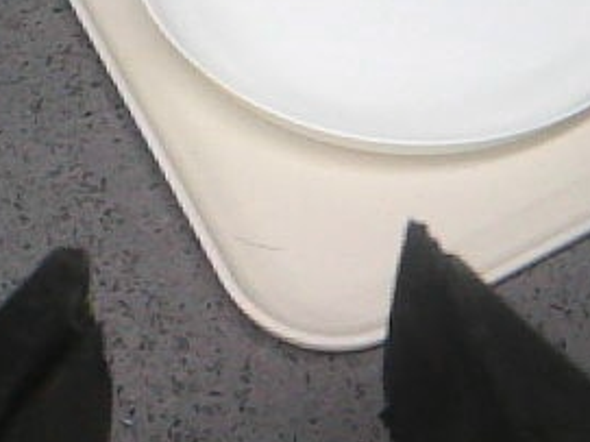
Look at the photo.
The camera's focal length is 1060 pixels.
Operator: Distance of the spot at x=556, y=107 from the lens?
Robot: 320 millimetres
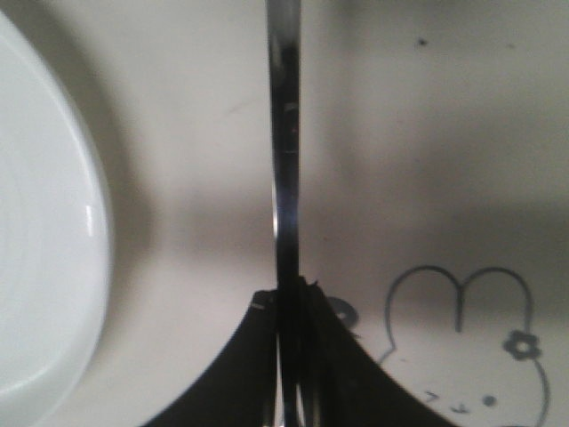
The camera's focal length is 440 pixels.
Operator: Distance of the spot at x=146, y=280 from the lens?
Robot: 164 millimetres
